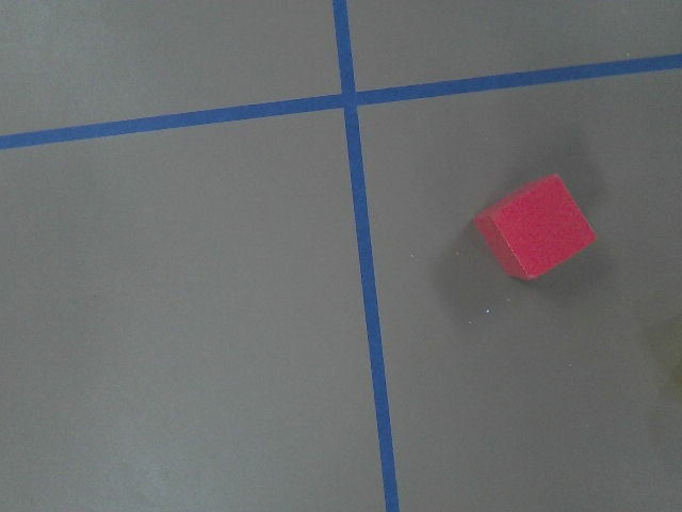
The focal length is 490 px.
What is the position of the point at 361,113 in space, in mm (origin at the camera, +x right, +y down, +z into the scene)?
(15, -104, 357)

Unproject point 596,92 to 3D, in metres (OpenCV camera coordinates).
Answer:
(0.182, -0.118, 0.351)

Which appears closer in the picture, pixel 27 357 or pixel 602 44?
pixel 602 44

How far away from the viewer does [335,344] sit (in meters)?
0.367

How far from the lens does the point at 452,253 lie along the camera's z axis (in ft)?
1.185

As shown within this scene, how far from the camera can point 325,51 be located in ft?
1.166

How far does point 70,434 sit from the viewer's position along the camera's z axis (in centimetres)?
37.8

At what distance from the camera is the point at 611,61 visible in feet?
1.146

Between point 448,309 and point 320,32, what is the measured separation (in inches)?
8.69

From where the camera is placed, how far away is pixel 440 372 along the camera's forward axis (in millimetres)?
366

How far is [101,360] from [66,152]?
6.20 inches

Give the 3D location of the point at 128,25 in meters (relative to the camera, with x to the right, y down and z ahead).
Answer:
(-0.155, -0.170, 0.359)

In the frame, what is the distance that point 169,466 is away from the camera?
1.236ft

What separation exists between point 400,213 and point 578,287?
5.52 inches

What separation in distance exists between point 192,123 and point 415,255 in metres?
0.189

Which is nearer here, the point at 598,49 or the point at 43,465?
the point at 598,49

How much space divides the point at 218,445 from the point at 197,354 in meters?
0.071

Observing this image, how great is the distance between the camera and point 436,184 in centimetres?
35.9

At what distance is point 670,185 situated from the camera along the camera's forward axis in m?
0.353

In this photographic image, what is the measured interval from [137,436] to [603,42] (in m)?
0.447

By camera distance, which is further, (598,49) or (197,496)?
(197,496)
